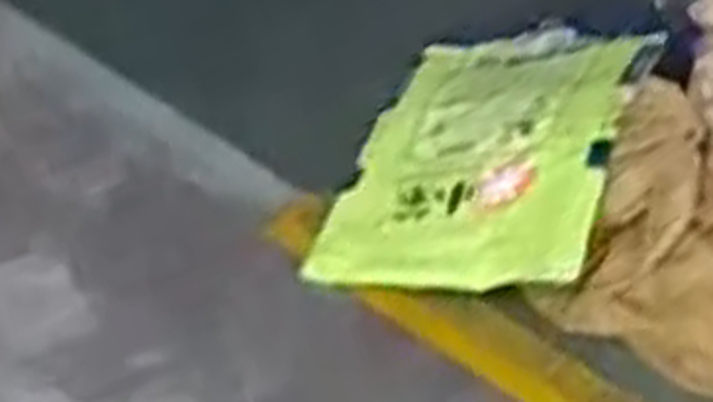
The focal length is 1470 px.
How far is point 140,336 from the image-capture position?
1728mm

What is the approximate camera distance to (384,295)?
1786 mm

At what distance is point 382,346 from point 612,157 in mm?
351

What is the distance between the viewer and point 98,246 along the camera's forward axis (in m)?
1.818

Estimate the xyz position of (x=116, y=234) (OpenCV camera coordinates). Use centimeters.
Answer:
(-29.1, 4.0, 183.3)

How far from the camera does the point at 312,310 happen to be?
5.840 ft

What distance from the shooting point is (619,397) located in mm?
1727

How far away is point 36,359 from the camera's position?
1.672 meters

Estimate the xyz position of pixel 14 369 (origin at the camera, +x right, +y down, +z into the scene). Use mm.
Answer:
(-372, 183, 1656)

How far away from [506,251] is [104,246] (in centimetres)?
48.8

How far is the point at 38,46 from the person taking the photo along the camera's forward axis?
201.5 centimetres

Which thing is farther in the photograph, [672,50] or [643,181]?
[672,50]

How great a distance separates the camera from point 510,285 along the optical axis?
171.6 centimetres

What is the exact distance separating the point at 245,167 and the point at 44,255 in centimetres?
29.5

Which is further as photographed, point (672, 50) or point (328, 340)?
point (672, 50)

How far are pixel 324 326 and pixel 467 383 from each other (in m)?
0.187

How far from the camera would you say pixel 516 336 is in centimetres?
174.3

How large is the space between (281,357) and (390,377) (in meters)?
0.128

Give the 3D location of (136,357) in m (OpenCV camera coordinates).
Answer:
(-0.248, 0.177, 1.701)

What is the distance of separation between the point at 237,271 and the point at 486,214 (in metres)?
0.315
